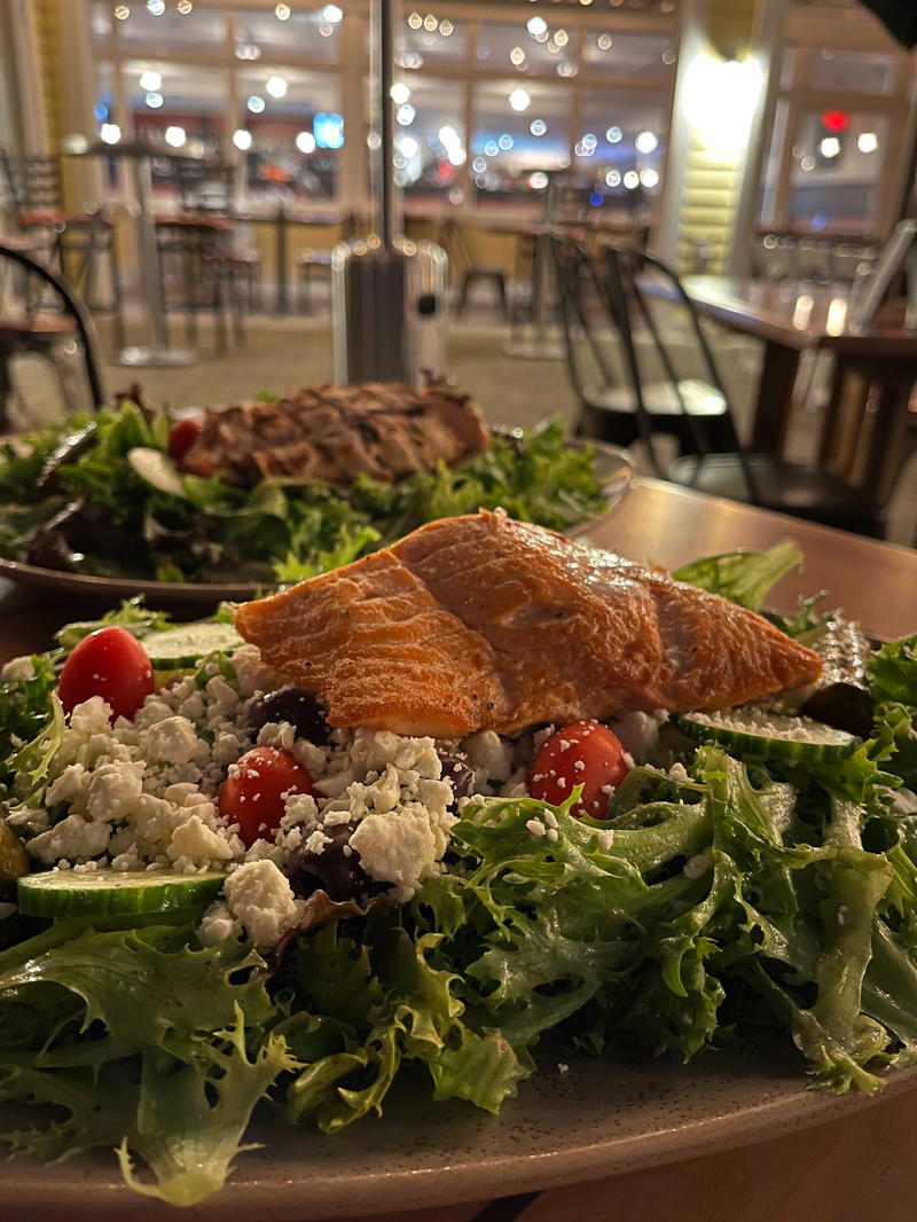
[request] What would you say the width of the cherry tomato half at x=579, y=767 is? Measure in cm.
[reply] 2.3 cm
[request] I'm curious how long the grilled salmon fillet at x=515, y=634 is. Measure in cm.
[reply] 14.8 cm
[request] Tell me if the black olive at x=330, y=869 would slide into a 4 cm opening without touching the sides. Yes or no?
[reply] Yes
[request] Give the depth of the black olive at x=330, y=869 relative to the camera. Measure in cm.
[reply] 31.5 cm
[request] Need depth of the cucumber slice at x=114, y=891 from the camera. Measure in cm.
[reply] 30.8 cm
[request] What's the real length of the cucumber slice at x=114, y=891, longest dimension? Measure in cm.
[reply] 4.1 cm
